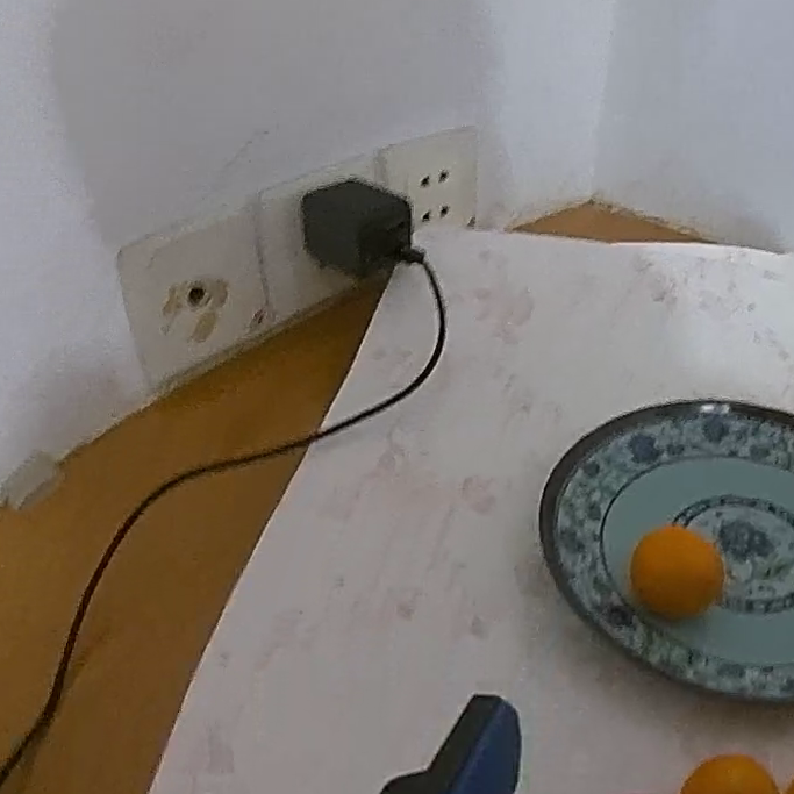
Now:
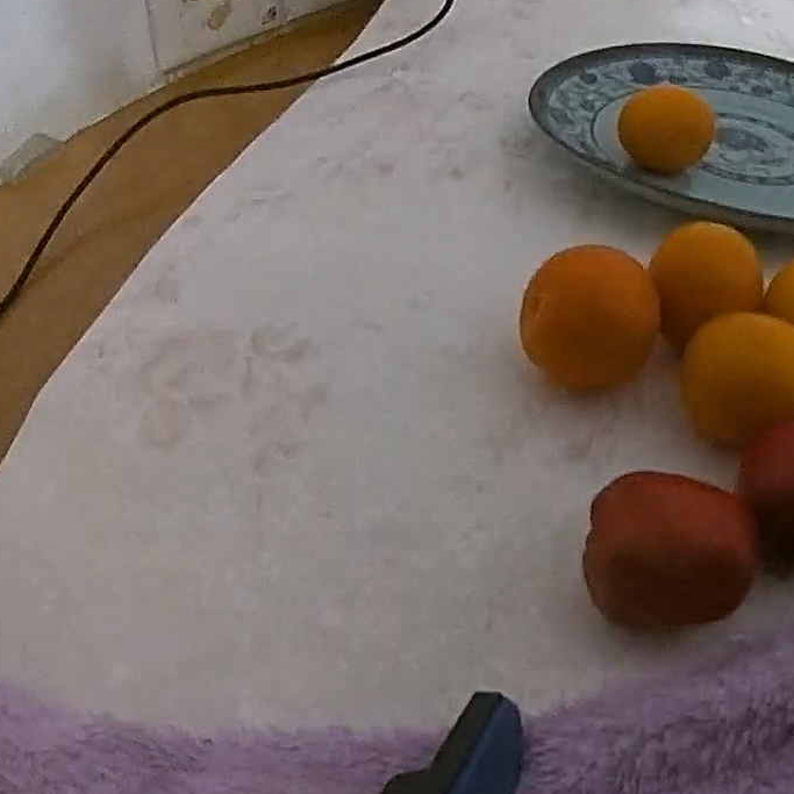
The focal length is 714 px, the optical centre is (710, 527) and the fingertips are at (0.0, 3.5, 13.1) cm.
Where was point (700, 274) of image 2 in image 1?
out of view
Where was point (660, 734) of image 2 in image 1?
out of view
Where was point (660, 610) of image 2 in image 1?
out of view
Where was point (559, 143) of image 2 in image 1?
[575, 595]
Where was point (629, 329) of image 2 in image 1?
out of view
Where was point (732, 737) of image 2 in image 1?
out of view
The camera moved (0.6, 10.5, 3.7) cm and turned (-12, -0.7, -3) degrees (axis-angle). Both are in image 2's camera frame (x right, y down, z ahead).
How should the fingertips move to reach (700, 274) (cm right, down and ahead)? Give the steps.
Match in image 1: out of view, so can't triangulate
Estimated depth: about 17.1 cm
Right of the camera: about -0.3 cm
Down from the camera: about -6.3 cm
From the fingertips = (right, down, depth) - fingertips = (-0.3, -6.3, 17.1) - (0.0, 3.5, 13.1) = (-0.3, -9.8, 4.0) cm
Would closing now pinch that exact spot? no
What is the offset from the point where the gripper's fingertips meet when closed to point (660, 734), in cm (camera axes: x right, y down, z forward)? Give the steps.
Match in image 1: out of view, so can't triangulate
Estimated depth: about 11.8 cm
Right of the camera = (x - centre x) * depth / focal length = (660 - 710) * 11.8 / 714 = -0.8 cm
Down from the camera = (y - centre y) * depth / focal length = (734 - 527) * 11.8 / 714 = 3.4 cm
From the fingertips = (right, down, depth) - fingertips = (-0.8, 3.4, 11.8) - (0.0, 3.5, 13.1) = (-0.8, -0.1, -1.3) cm
Would closing now pinch that exact spot? yes
